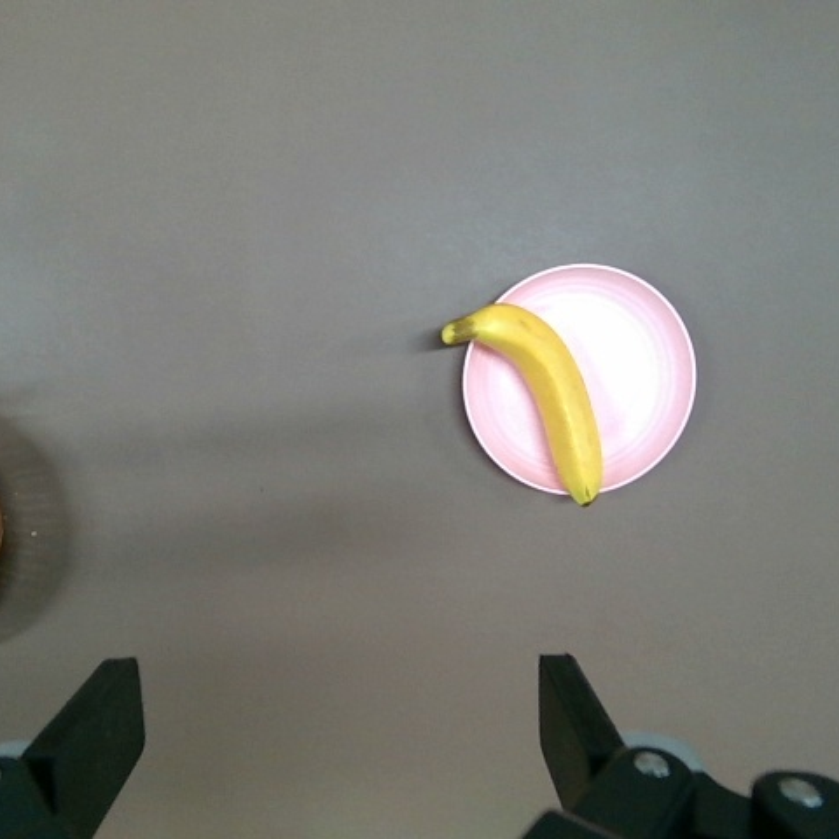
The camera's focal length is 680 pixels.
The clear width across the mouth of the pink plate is 18.1 cm.
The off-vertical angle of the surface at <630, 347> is 86 deg.
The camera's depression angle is 82 deg.
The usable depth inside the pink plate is 1.3 cm.
